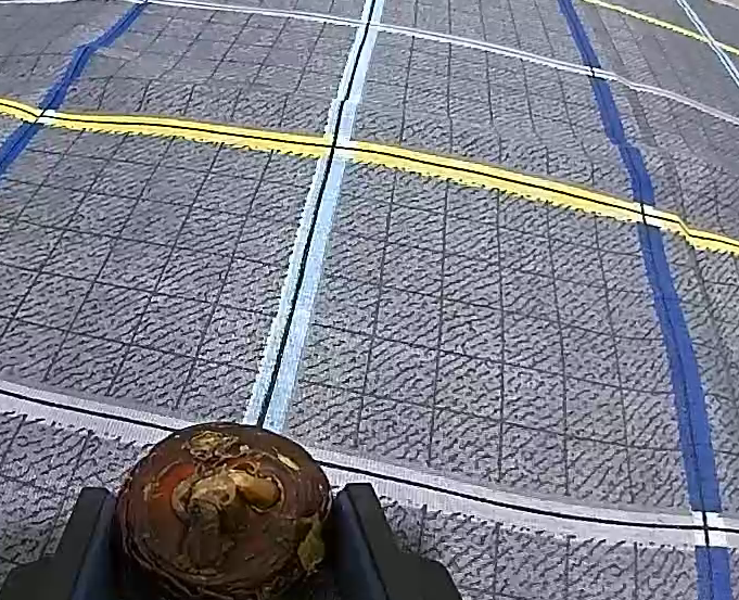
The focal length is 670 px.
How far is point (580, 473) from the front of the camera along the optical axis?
0.142m

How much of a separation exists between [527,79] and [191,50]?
0.138m

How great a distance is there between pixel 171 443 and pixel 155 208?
89mm

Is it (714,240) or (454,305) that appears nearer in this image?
(454,305)

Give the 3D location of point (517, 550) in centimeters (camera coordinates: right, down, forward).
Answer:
(3.2, 5.0, 12.7)

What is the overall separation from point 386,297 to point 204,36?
0.157 meters

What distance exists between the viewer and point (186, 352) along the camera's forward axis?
0.149 metres

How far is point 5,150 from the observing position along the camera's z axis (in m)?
0.191

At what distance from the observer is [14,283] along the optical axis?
6.09 inches

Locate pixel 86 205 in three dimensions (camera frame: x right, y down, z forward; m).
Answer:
(-0.080, -0.028, 0.178)

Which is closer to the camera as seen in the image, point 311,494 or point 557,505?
point 311,494

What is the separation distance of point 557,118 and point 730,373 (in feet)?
0.392

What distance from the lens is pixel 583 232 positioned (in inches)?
7.82

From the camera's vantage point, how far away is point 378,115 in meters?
0.227

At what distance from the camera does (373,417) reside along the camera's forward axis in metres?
0.144

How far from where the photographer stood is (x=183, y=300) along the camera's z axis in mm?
159

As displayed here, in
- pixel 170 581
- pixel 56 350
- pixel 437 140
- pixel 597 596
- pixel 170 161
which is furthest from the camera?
pixel 437 140
